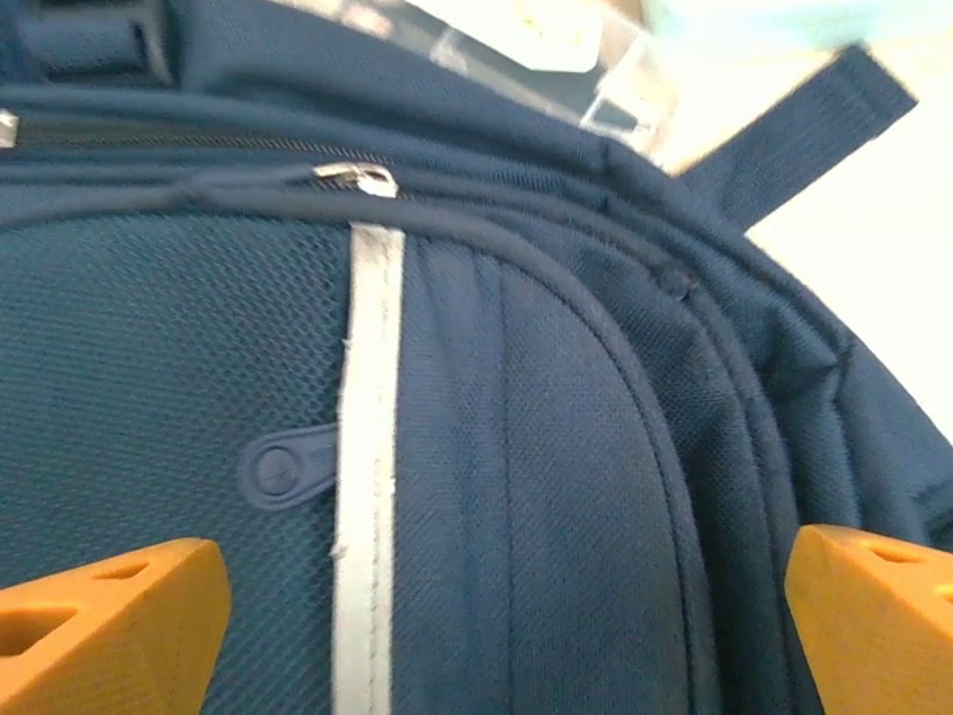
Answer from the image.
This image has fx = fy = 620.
Would you say the strap at (851, 102) is left or right of the gripper?
Answer:
Right for the strap at (851, 102).
How much farther forward along the gripper's axis is the strap at (851, 102) than the fingertips?
Answer:
Around 115 mm to go.
to point at the backpack at (503, 425) how must the gripper move in left right and up down
Answer:
1 mm to the left and 11 mm up to line up with the backpack at (503, 425).
Depth to the zipper slider at (373, 181), please.
Answer:
Estimated at 120 mm.
is the zipper slider at (373, 181) more right than the gripper fingers
True or false?
Answer:
False
What is the remaining forward travel for the fingers to reach the backpack at (503, 425)?
Answer:
21 mm from the fingertips.
